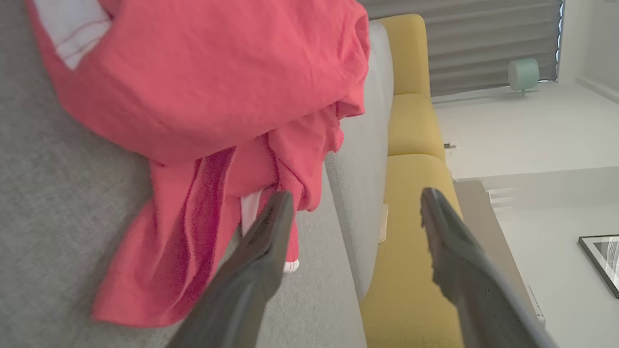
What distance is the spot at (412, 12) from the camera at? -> 3.29 metres
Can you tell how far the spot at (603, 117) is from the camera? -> 2.28 metres
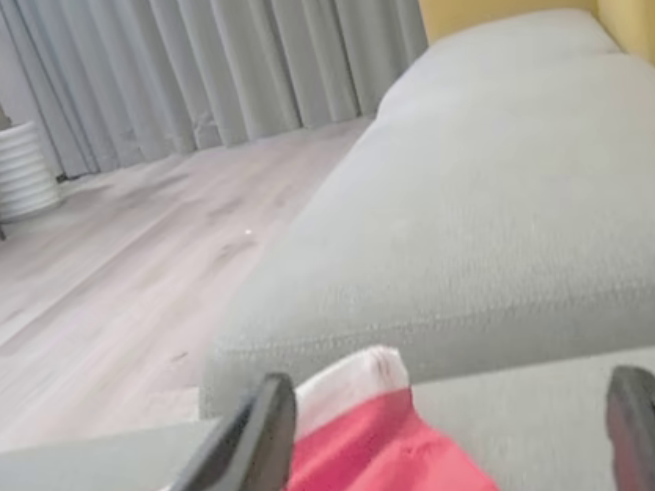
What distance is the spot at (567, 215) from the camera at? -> 0.68 metres
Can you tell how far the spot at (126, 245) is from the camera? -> 2.62 metres
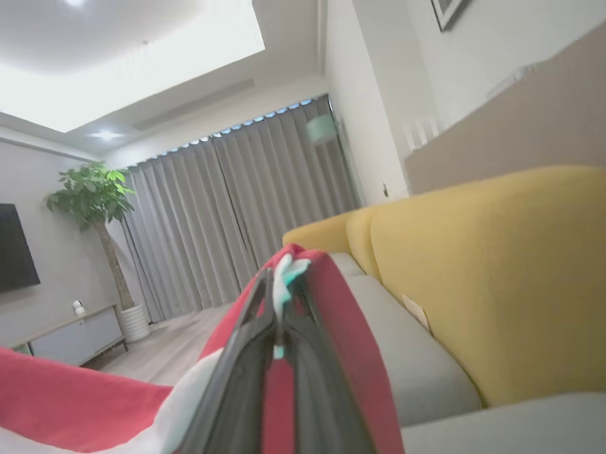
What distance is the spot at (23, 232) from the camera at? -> 2.42 metres
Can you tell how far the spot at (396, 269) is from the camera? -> 1.20 metres
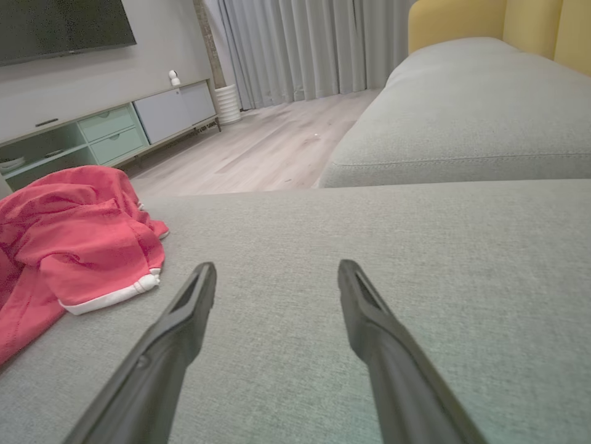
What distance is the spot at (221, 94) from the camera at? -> 3.18 metres
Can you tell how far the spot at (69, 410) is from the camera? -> 0.17 metres
